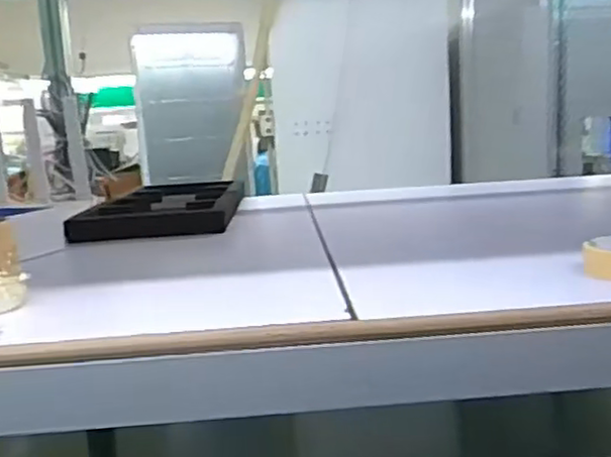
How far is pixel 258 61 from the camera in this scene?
9.231 feet

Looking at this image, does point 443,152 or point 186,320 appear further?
point 443,152

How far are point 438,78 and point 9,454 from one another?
6.738 feet

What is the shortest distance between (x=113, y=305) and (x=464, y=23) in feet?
7.036

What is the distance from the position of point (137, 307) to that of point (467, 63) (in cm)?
205.9

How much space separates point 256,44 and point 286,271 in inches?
81.32

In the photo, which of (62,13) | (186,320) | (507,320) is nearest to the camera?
(507,320)

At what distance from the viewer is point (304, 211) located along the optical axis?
1090mm

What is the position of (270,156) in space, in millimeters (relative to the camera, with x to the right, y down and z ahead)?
(-154, -312, 2925)

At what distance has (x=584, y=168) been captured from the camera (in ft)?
8.329

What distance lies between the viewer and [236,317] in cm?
84.2

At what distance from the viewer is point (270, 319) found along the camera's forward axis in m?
0.829

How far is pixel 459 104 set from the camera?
268.9 cm

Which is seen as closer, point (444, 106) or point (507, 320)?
point (507, 320)

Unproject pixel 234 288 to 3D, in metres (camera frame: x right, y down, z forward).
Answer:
(-0.093, 0.078, 0.877)

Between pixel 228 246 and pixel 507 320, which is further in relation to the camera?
pixel 228 246

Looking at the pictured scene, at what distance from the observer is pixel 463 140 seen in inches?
106.18

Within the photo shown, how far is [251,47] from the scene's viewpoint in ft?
9.221

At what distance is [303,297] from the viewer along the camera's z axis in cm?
85.0

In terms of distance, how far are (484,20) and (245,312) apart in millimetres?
1992

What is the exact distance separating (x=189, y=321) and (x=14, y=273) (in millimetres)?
302

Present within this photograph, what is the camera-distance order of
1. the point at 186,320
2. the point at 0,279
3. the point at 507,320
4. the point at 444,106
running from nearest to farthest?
the point at 507,320, the point at 0,279, the point at 186,320, the point at 444,106

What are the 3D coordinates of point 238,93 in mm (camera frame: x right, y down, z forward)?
(-288, -585, 2913)
